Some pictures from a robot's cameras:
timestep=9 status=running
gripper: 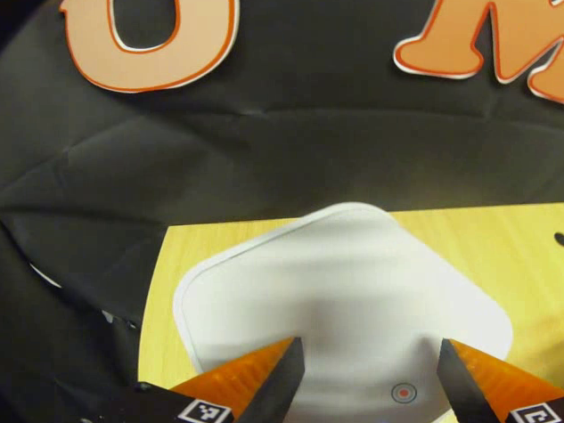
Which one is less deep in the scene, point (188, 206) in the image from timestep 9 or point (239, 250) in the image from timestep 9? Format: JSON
{"estimate": "point (239, 250) in the image from timestep 9"}
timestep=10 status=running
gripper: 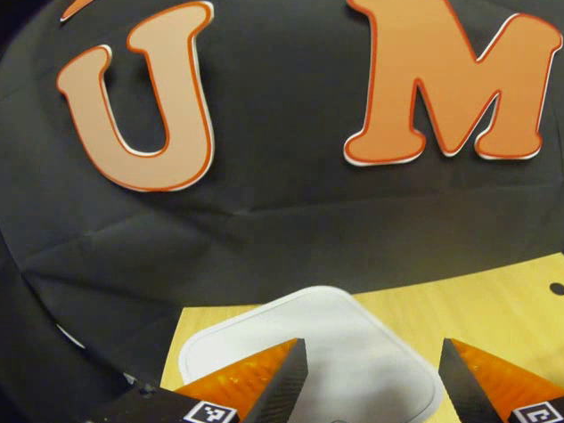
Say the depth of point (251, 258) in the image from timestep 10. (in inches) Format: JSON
{"estimate_in": 19.0}
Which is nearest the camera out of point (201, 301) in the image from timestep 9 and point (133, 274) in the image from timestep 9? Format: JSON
{"estimate": "point (201, 301) in the image from timestep 9"}
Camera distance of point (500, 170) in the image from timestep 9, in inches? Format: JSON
{"estimate_in": 18.5}
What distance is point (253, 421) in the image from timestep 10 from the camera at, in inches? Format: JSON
{"estimate_in": 2.9}
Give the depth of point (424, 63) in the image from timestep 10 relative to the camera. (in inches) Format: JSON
{"estimate_in": 10.6}
